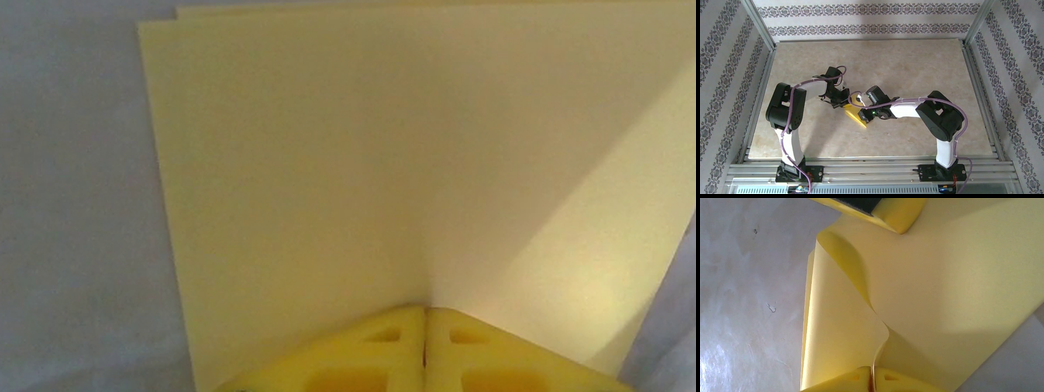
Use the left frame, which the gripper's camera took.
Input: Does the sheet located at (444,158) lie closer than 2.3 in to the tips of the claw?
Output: yes
